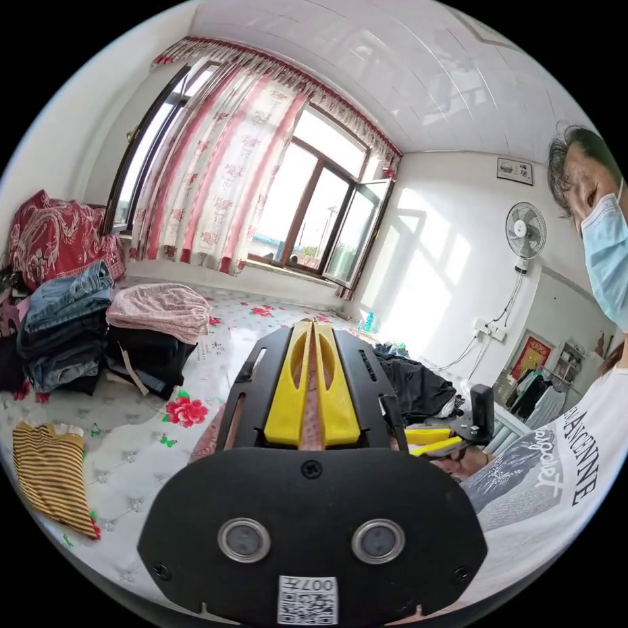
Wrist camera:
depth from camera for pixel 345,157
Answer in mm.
~2236 millimeters

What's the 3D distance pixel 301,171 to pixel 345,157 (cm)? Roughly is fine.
~80 centimeters

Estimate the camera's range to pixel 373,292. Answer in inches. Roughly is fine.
~99 inches

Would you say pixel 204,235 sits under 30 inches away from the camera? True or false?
false

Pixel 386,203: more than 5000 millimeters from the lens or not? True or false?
false

